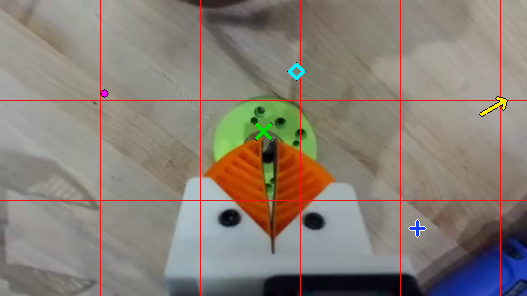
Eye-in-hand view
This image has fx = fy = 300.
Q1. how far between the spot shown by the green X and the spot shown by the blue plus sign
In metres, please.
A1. 0.182m.

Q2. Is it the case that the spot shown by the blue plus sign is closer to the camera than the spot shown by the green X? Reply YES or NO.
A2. NO.

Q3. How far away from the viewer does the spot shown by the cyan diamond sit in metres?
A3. 0.255m.

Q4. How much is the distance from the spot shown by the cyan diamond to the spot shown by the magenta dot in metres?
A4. 0.173m.

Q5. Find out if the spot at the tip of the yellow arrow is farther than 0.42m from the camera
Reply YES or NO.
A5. NO.

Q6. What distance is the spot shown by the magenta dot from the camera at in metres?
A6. 0.270m.

